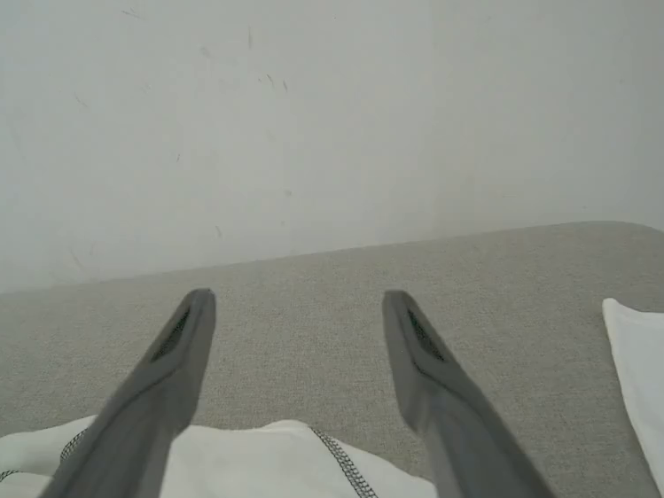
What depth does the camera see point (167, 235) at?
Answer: 70.9 centimetres.
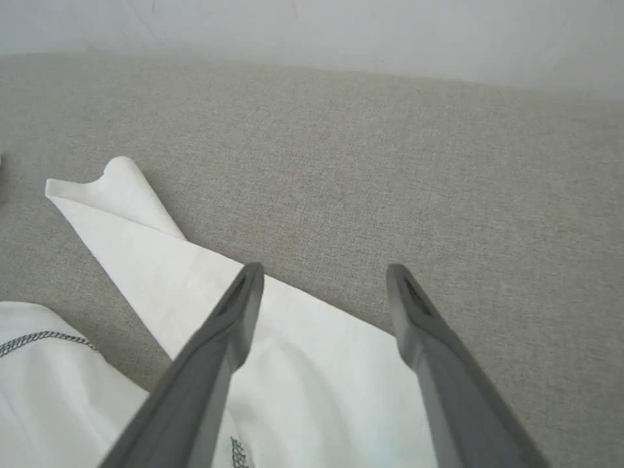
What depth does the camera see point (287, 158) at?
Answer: 28.1 centimetres.
